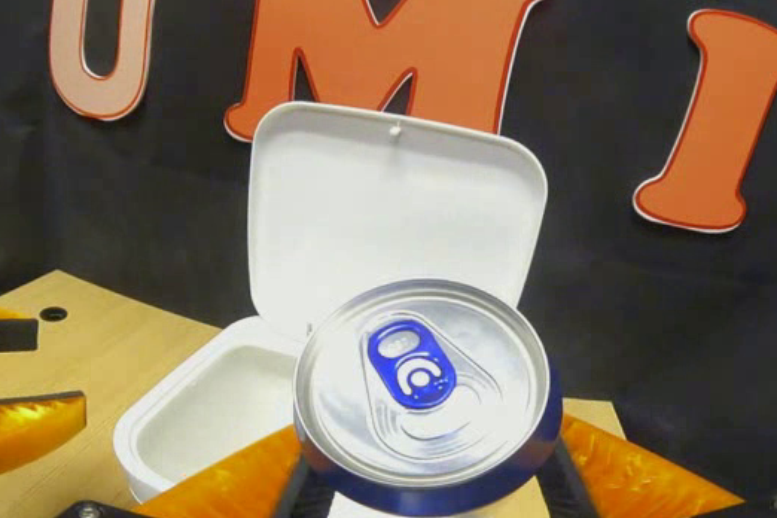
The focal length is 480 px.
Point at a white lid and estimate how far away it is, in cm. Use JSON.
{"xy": [395, 197], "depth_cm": 29.4}
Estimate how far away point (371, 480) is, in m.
0.093
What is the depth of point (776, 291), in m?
0.528
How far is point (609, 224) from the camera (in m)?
0.537
